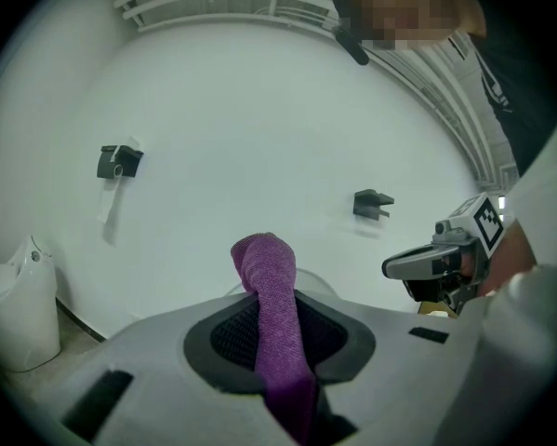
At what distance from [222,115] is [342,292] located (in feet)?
3.05

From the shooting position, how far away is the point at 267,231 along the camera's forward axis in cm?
50.9

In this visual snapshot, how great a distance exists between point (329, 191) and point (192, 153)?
0.57m

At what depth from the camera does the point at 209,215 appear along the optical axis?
474 millimetres

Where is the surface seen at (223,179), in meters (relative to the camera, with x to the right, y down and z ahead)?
(-0.201, -0.162, 0.485)

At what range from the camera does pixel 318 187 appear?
55.3 cm

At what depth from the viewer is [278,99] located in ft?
1.75

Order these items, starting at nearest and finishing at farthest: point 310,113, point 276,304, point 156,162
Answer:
point 276,304 < point 156,162 < point 310,113

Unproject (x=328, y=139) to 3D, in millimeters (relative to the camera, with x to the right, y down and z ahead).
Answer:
(231, -383, 571)

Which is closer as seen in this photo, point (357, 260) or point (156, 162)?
point (156, 162)

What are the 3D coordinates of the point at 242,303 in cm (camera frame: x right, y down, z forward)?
(-2.3, 5.2, 8.2)

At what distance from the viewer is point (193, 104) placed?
458 millimetres

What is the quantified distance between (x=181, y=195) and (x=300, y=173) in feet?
1.53

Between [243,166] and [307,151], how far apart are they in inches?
10.76

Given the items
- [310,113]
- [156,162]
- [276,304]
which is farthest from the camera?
[310,113]

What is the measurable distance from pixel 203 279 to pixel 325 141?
766 mm

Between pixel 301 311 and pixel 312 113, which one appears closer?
pixel 301 311

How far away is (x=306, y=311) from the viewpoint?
0.09 meters

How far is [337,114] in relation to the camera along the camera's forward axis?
0.59 m

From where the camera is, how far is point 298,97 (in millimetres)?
551

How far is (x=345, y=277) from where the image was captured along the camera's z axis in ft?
1.87

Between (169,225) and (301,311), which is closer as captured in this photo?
(301,311)

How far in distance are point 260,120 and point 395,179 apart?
0.77m
